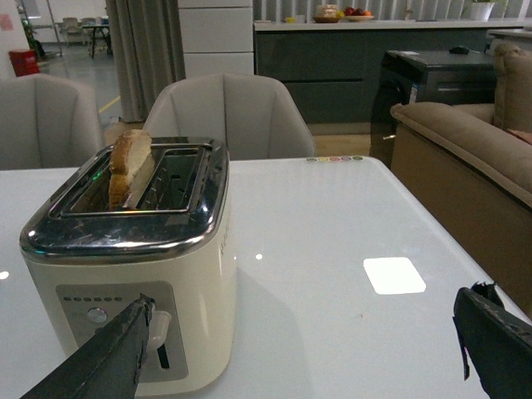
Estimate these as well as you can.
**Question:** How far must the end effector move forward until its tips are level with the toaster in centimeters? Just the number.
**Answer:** 13.0

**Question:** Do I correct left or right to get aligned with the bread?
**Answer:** left

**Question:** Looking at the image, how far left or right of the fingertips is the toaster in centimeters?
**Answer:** 7.1 to the left

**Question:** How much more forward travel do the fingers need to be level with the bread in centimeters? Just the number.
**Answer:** 24.6

